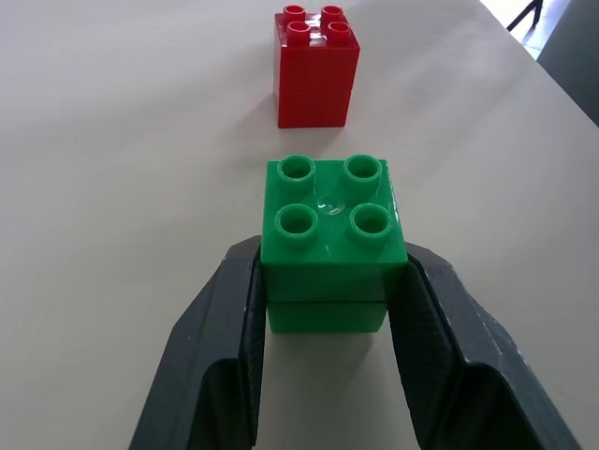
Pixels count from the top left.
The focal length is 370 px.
The green cube at (329, 240) sits 7.7 cm from the camera.
Checking the point at (282, 360) against the red cube at (316, 67), the farther from the camera turns out to be the red cube at (316, 67).
The estimated depth of the point at (395, 232) from the camera is 7.7 cm.
The scene depth at the point at (299, 117) is 15.6 cm.
The point at (317, 254) lies at roughly 7.5 cm from the camera.
From where the picture was taken, the point at (336, 151) is about 15.0 cm away.
The camera is separated from the point at (266, 300) by 8.1 cm.
